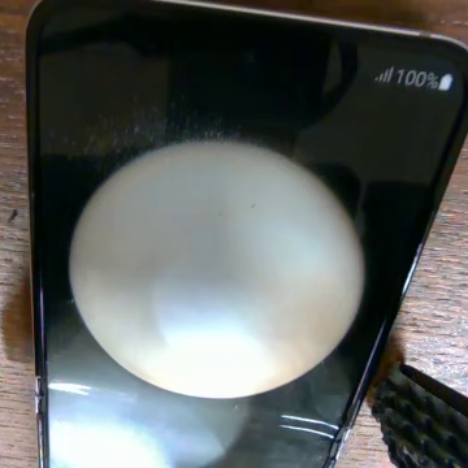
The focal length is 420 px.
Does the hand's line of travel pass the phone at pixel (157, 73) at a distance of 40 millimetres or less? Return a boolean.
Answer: false
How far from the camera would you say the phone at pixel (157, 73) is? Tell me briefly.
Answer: 69 millimetres.
